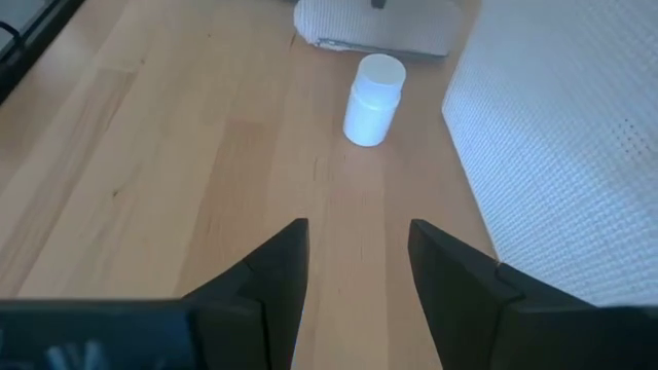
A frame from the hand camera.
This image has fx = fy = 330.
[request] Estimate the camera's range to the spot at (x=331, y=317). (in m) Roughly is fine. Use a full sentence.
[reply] The distance between the lens and the spot at (x=331, y=317) is 0.22 m.
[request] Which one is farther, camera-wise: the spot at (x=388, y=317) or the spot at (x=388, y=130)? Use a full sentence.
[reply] From the camera's viewpoint, the farther of the spot at (x=388, y=317) and the spot at (x=388, y=130) is the spot at (x=388, y=130).
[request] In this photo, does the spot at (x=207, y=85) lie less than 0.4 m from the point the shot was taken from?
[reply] yes
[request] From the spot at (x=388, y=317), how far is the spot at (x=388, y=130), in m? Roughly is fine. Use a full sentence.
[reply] As the crow flies, the spot at (x=388, y=317) to the spot at (x=388, y=130) is 0.15 m.
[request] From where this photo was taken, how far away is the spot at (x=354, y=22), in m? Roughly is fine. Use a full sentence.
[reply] Measured from the camera, the spot at (x=354, y=22) is 0.33 m away.
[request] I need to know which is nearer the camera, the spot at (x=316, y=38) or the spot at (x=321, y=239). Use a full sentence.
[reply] In the depth comparison of the spot at (x=316, y=38) and the spot at (x=321, y=239), the closer one is the spot at (x=321, y=239).
